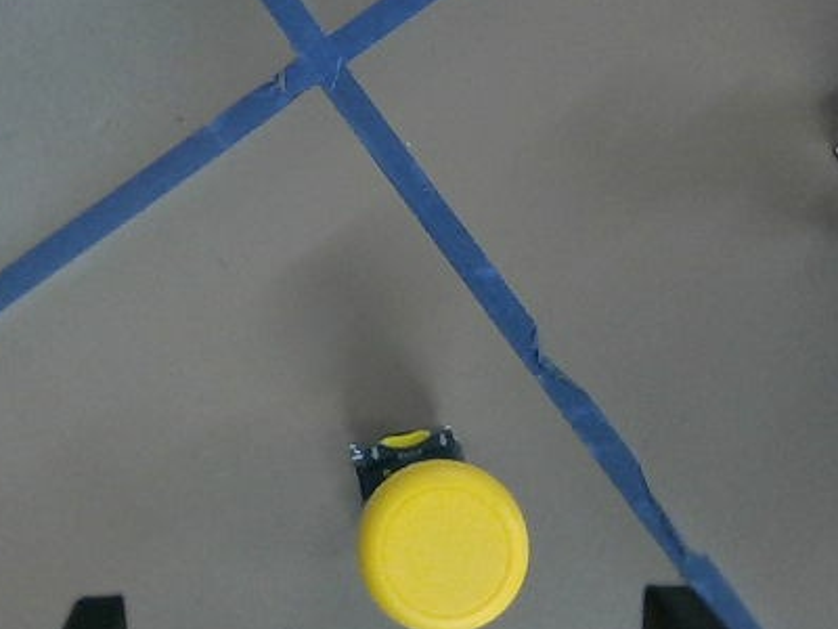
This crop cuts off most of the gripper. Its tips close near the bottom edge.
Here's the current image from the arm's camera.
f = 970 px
**How far should the end effector advance along its axis to be level with the yellow button?
A: 36 mm
B: 59 mm
C: 22 mm
D: 95 mm**
D

**Left or right of the claw is the yellow button?
A: left
B: right**
B

